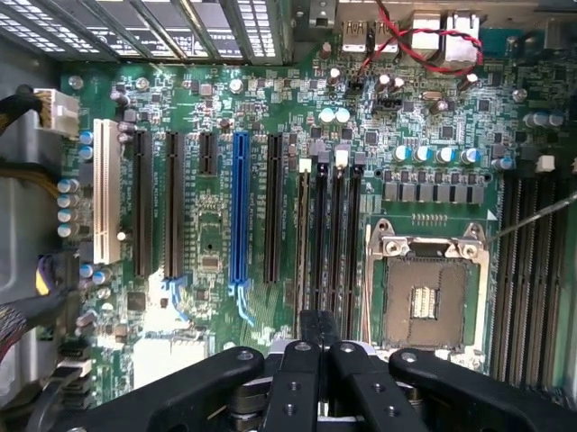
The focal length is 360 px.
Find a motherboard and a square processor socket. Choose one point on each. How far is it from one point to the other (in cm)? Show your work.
Motherboard: at (208, 145), depth ≈ 21.0 cm
Square processor socket: at (424, 298), depth ≈ 22.0 cm
Difference in the image plane ≈ 16.1 cm
Depth difference = 22.0 - 21.0 = 1.0 cm
Straight-line distance = √(difference in the image plane² + depth difference²) = √(16.1² + 1.0²) = 16.1 cm
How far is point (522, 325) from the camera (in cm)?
22.1
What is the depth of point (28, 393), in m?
0.225
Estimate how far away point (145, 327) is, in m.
0.227
